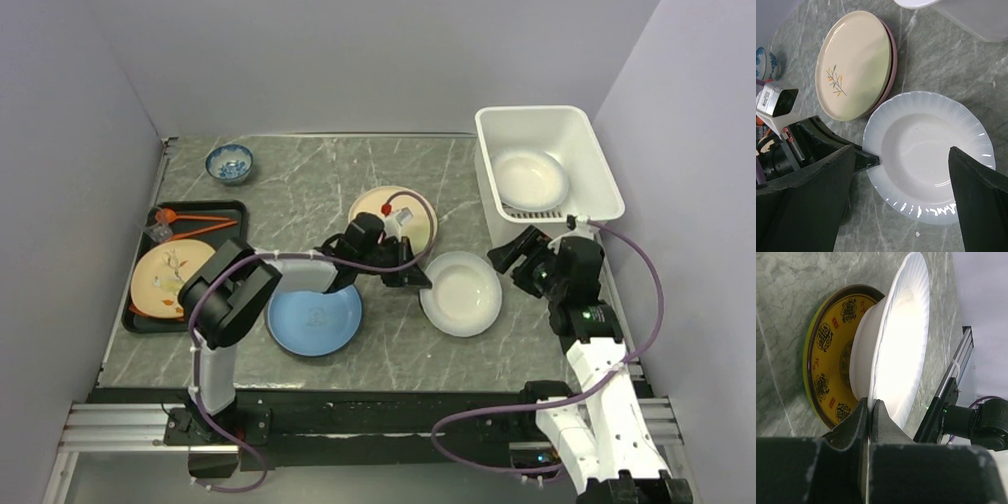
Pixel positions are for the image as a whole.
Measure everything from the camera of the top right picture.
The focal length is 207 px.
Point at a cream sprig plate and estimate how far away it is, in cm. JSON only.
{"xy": [853, 63], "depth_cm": 39.1}
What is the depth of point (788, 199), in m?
0.068
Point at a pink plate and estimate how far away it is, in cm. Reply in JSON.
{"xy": [894, 62], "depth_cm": 34.6}
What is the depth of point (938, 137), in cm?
29.0
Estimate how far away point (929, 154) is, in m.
0.300
